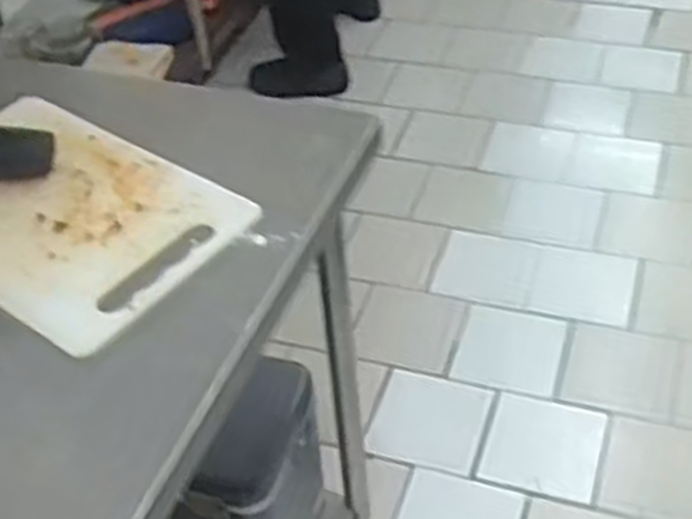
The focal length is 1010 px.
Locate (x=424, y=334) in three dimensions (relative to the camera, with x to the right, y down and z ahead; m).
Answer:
(0.147, 0.140, 1.905)

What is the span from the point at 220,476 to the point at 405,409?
0.64m

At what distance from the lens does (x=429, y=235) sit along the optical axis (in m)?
2.05

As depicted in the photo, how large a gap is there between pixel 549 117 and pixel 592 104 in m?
0.11

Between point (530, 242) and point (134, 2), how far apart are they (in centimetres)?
113.1

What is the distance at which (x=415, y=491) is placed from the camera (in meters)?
1.65

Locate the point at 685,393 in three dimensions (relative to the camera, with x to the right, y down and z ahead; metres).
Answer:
(0.599, 0.236, 1.786)

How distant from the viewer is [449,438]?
172.9cm

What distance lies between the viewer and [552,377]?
1.86 m

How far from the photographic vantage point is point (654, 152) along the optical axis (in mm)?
2227

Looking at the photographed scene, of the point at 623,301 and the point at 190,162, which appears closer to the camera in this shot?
the point at 190,162

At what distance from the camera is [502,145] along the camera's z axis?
2.33 m

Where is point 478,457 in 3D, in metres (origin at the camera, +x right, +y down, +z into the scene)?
(0.223, 0.333, 1.702)

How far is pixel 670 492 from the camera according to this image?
5.391ft

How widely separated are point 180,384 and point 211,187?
0.696ft

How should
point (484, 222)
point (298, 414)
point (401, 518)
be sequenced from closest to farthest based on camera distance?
point (298, 414)
point (401, 518)
point (484, 222)

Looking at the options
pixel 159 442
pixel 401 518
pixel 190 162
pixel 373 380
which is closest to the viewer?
pixel 159 442

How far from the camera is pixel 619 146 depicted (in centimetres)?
226.9

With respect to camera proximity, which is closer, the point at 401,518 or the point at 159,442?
the point at 159,442

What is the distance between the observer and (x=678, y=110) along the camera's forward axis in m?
2.32

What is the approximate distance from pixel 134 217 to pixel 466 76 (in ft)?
5.56

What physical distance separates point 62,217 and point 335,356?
41.8cm

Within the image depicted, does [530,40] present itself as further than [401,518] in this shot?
Yes
